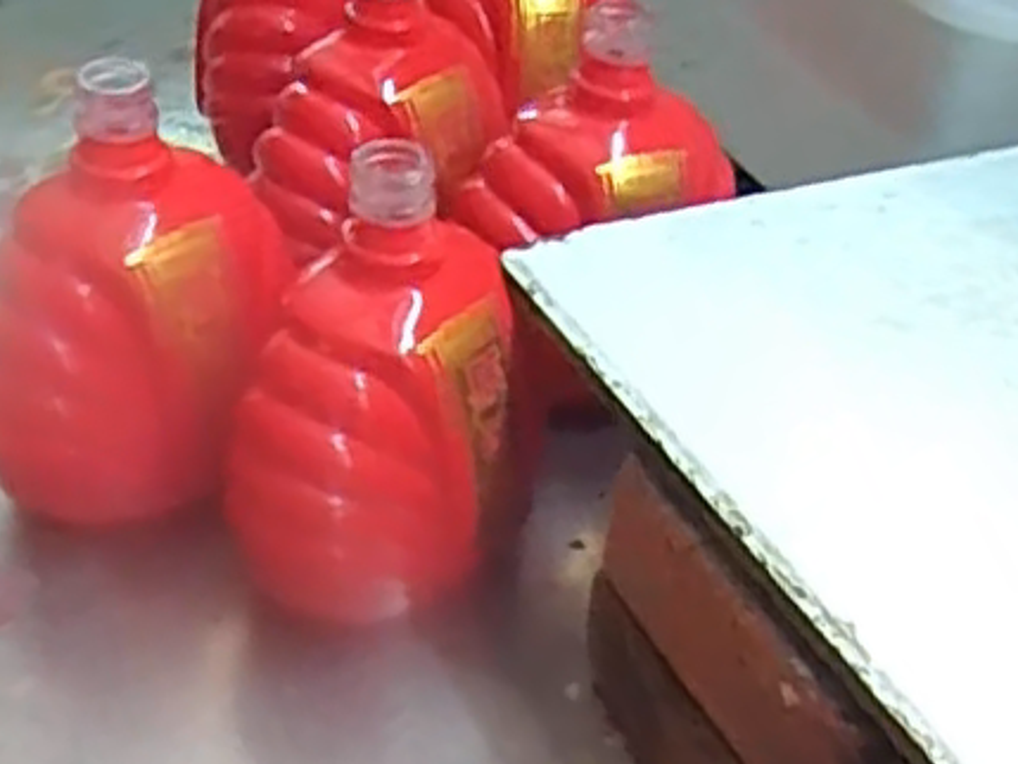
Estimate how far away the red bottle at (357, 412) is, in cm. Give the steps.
Edge pixels: (434, 167), (252, 572)
Physical size ~ 15.5 cm
Size in the image = sqrt((434 - 252)**2 + (572 - 167)**2) = 444 px
Focal length ~ 1400 px
Depth = focal length * physical size / size in the image = 1400 * 15.5 / 444 = 48.9 cm
